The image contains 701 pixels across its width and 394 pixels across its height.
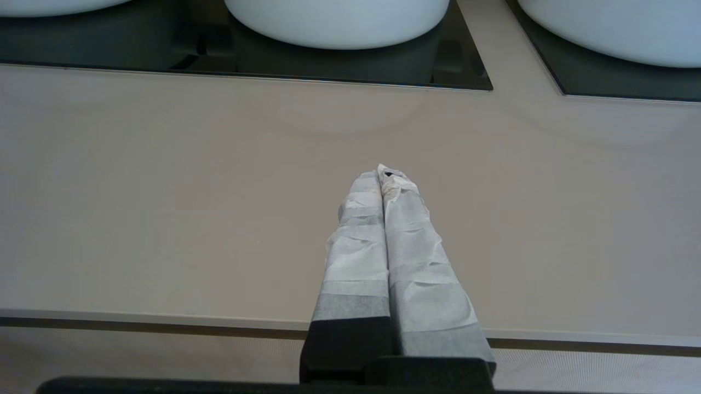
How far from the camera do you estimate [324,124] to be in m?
0.335

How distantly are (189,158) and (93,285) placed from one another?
12.1cm

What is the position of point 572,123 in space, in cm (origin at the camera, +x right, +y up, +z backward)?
(22.2, 7.6, -35.2)

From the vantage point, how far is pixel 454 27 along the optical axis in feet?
1.529

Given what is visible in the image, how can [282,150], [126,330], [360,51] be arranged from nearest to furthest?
[126,330], [282,150], [360,51]

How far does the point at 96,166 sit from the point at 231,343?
0.647 feet

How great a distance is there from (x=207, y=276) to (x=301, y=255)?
0.207ft

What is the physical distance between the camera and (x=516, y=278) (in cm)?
24.3

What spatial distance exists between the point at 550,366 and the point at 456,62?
32.8cm

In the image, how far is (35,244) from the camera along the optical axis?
0.802 ft

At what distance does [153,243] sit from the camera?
0.249 m

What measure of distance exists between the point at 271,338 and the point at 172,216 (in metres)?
0.122

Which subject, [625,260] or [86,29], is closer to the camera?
[625,260]

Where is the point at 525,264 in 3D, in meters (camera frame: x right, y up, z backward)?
(0.123, -0.047, -0.250)

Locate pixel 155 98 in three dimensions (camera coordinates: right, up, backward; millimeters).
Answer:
(-197, 100, -350)

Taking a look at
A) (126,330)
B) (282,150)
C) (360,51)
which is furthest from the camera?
(360,51)

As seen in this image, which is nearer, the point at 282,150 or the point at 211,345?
the point at 211,345

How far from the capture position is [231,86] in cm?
36.6

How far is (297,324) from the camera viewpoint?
216 mm

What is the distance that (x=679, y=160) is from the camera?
12.72 inches

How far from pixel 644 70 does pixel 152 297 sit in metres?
0.561

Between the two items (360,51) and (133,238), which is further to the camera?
(360,51)

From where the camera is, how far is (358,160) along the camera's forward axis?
0.308 m
